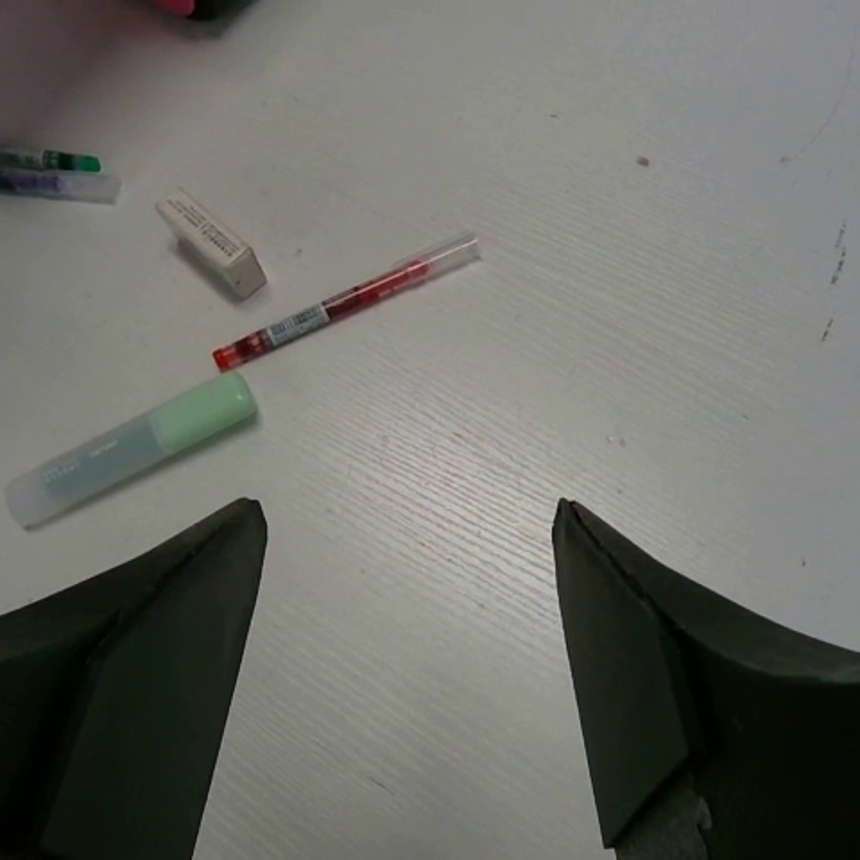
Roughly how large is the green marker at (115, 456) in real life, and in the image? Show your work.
Physical size ≈ 12.1 cm
Edge pixels: (9, 510), (247, 390)
Size in the image = √((247 − 9)² + (510 − 390)²) = 267 px
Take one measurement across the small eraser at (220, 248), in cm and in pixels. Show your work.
Physical size ≈ 6.1 cm
Edge pixels: (168, 196), (259, 287)
Size in the image = √((259 − 168)² + (287 − 196)²) = 129 px
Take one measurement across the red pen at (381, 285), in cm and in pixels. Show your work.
Physical size ≈ 14.1 cm
Edge pixels: (215, 360), (478, 243)
Size in the image = √((478 − 215)² + (360 − 243)²) = 288 px
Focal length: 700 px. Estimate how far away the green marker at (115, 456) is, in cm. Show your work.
Depth = focal length × physical size ÷ size in the image = 700 × 12.1 ÷ 267 = 31.7 cm
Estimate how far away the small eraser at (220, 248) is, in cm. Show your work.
Depth = focal length × physical size ÷ size in the image = 700 × 6.1 ÷ 129 = 33.1 cm
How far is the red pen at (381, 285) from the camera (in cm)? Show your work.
Depth = focal length × physical size ÷ size in the image = 700 × 14.1 ÷ 288 = 34.3 cm
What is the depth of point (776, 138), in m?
0.37
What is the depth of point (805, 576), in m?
0.29
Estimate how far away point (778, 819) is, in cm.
6.1
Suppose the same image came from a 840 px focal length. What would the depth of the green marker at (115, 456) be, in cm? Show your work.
Depth = focal length × physical size ÷ size in the image = 840 × 12.1 ÷ 267 = 38.1 cm
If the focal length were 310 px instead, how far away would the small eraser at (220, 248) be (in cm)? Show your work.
Depth = focal length × physical size ÷ size in the image = 310 × 6.1 ÷ 129 = 14.7 cm
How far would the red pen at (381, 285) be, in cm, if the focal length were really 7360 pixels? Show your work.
Depth = focal length × physical size ÷ size in the image = 7360 × 14.1 ÷ 288 = 360.3 cm
